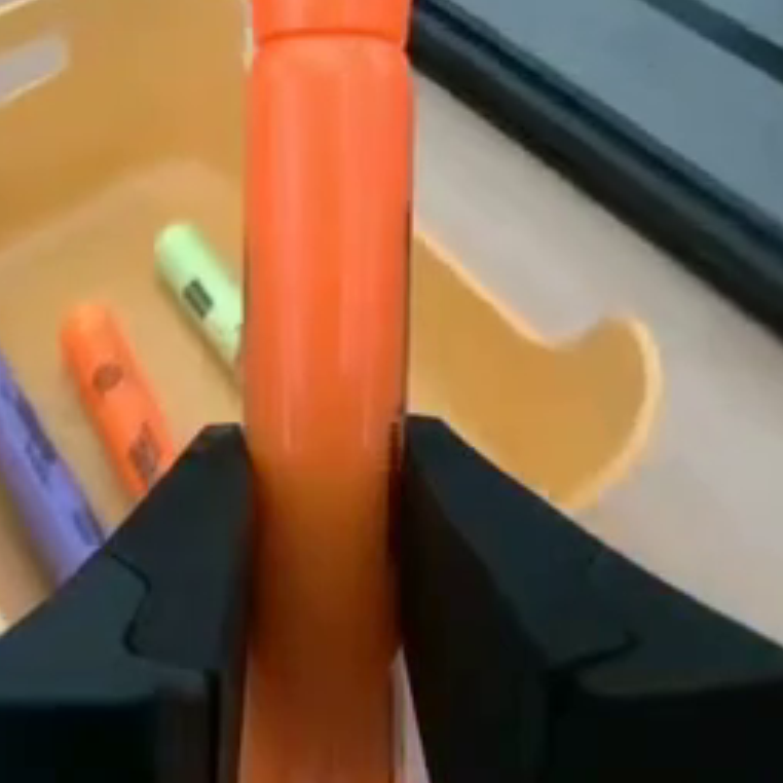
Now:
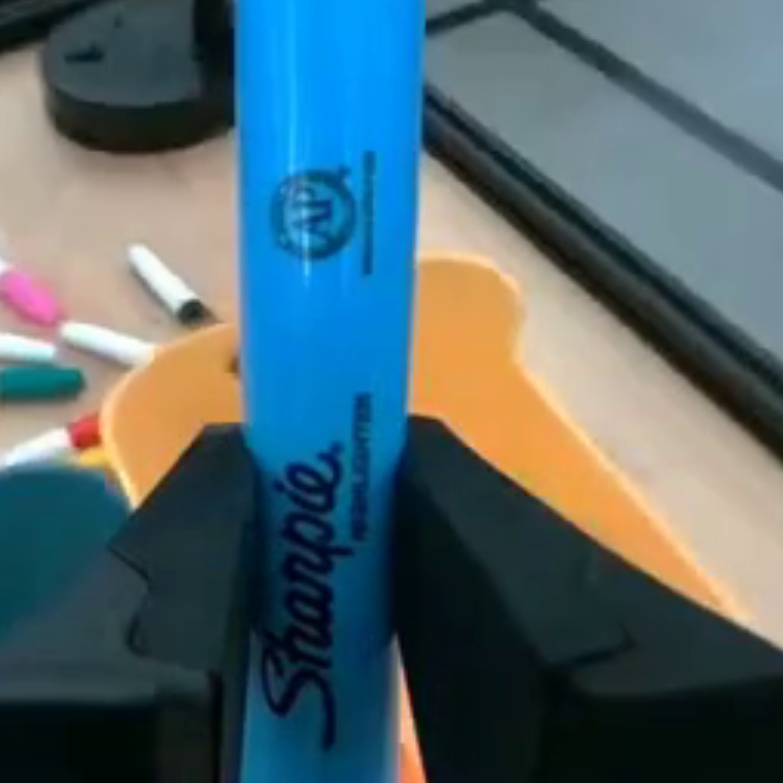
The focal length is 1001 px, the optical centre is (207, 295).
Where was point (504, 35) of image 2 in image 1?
out of view
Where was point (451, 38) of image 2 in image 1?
out of view
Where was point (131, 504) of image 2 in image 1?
out of view
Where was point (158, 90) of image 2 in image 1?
out of view
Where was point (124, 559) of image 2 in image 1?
on the gripper
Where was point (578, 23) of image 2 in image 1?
out of view
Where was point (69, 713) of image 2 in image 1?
on the gripper
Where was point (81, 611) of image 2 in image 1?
on the gripper
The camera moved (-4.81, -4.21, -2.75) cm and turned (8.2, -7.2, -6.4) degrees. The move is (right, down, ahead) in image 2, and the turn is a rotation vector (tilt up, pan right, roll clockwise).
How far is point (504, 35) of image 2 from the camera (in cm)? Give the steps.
Match in image 1: out of view, so can't triangulate
Estimated depth ≈ 237.5 cm
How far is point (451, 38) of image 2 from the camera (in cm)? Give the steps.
Match in image 1: out of view, so can't triangulate
Estimated depth ≈ 238.7 cm
